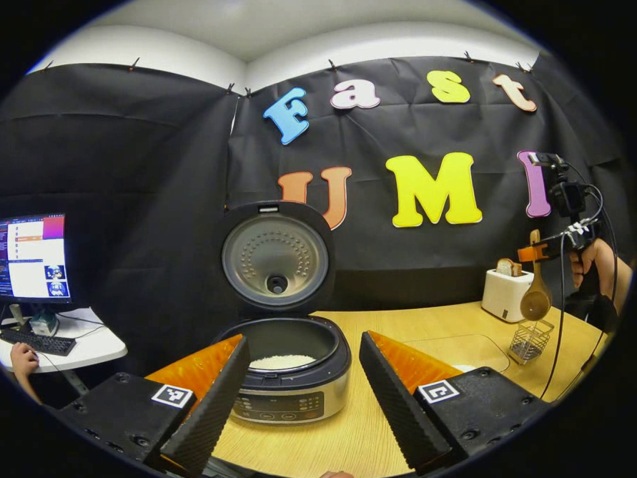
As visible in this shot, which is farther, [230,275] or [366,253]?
[366,253]

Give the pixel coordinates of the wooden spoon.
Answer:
(536,297)

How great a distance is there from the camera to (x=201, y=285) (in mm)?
933

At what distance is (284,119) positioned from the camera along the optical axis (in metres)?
1.039

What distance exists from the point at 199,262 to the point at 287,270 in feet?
2.317

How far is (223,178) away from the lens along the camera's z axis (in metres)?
1.089

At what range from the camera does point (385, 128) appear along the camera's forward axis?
812 mm

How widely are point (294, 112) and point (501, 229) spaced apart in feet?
3.713

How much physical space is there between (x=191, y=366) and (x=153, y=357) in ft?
3.249

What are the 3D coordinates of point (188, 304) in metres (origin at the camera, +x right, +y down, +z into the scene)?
(-0.584, 0.336, 0.863)

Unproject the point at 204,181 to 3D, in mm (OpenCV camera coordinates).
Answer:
(-557, -326, 987)

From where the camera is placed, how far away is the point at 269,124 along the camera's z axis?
3.551ft

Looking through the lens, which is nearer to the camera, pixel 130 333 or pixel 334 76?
pixel 130 333

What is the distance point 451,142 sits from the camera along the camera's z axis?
0.697 meters

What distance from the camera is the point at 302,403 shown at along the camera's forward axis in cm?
20.9

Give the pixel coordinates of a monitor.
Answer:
(25, 258)

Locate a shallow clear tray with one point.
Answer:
(458,350)

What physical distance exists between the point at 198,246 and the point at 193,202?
238mm

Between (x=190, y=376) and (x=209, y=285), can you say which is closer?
(x=190, y=376)

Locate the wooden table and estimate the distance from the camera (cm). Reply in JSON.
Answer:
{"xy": [394, 326], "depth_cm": 65.3}

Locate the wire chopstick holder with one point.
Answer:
[531, 338]

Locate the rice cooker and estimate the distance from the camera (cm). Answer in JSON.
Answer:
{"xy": [287, 382], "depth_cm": 21.6}

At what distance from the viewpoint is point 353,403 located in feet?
0.993
